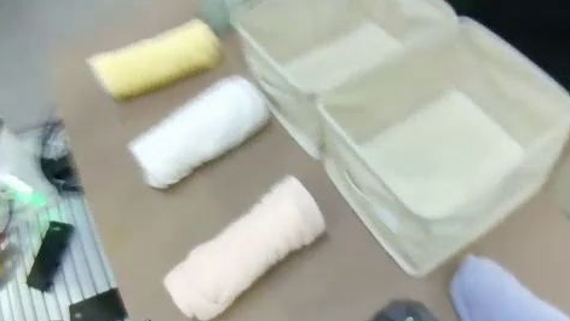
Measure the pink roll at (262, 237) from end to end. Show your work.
Actual span ~ 21.4 cm
Edge pixels: (176, 305), (313, 198)
Span in pixels = sqrt((313 - 176)**2 + (305 - 198)**2) = 174 px
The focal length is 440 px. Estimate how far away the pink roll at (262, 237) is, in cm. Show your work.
Distance = focal length * actual span / span in pixels = 440 * 21.4 / 174 = 54.1 cm
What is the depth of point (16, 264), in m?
0.848
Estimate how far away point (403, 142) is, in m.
0.628
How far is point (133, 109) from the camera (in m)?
0.775
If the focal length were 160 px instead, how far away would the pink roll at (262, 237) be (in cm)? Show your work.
Distance = focal length * actual span / span in pixels = 160 * 21.4 / 174 = 19.7 cm
